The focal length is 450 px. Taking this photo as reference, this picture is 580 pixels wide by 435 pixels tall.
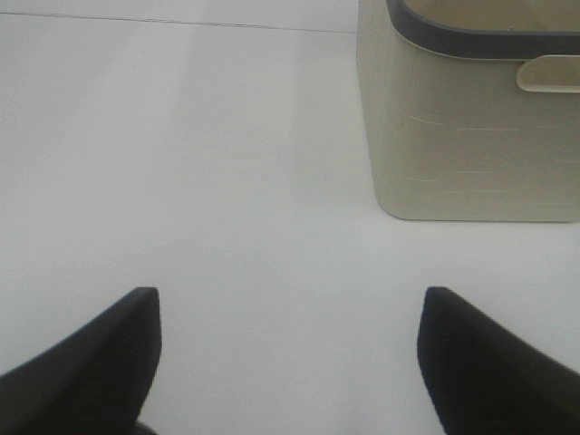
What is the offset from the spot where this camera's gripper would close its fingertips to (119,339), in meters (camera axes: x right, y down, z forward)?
(-0.035, -0.003, -0.028)

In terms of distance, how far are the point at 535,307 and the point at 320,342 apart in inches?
7.47

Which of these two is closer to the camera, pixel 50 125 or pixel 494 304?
pixel 494 304

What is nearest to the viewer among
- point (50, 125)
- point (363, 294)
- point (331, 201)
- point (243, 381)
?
point (243, 381)

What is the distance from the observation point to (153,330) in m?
0.114

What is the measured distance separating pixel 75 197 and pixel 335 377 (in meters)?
0.315

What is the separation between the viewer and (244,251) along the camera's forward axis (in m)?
0.430

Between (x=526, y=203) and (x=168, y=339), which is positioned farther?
(x=526, y=203)

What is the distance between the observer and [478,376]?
0.297ft

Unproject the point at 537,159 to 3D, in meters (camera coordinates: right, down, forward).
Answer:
(0.204, -0.035, 0.378)

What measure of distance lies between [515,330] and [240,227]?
0.849 feet

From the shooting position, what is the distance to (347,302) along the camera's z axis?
0.396 m

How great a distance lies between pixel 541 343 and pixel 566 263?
3.69 inches

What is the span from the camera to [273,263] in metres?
0.421

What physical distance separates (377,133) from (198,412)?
289 millimetres

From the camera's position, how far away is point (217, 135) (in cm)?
53.5

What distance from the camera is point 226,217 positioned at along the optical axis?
0.456 m

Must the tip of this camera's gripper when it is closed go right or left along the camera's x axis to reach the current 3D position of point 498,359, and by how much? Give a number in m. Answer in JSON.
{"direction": "right", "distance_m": 0.038}

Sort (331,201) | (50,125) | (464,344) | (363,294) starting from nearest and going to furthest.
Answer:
(464,344) < (363,294) < (331,201) < (50,125)

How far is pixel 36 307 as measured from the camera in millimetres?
391

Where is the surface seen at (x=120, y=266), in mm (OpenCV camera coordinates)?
(-155, 60, 417)

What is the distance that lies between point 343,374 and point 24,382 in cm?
31.3

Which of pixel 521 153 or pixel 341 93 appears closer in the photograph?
pixel 521 153

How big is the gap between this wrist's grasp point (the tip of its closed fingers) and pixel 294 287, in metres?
0.288

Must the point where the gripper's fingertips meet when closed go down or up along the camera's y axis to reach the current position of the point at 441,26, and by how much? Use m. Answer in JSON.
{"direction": "up", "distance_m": 0.144}

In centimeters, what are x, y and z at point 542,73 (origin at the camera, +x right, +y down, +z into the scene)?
(17.1, -8.7, 31.0)

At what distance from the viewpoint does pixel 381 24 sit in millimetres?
390
